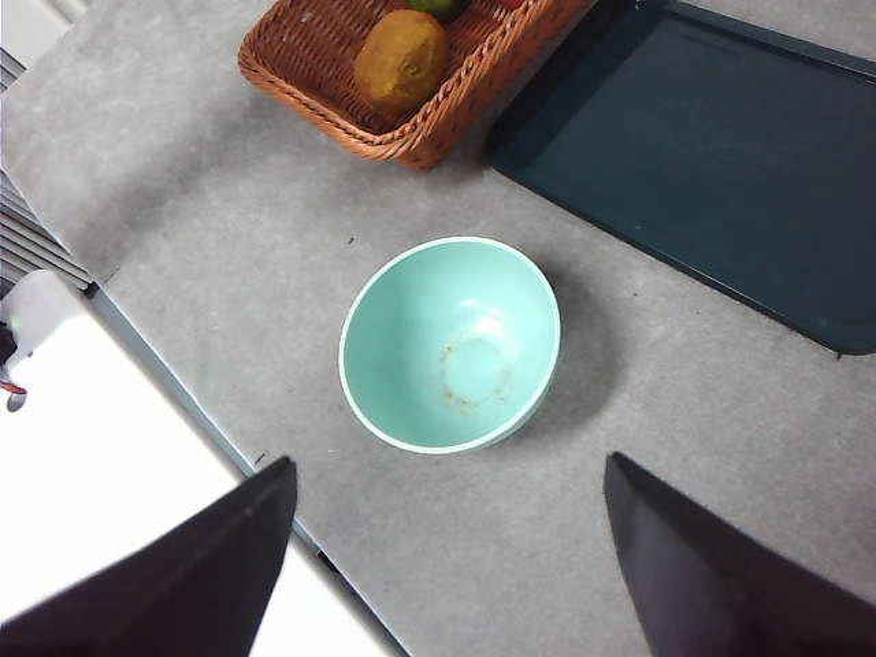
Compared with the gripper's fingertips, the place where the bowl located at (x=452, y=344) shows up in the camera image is higher.
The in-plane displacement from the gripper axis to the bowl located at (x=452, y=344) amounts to 0.002 m right and 0.074 m down.
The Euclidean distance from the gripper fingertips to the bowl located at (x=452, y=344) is 0.253 m.
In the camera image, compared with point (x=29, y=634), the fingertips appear higher.
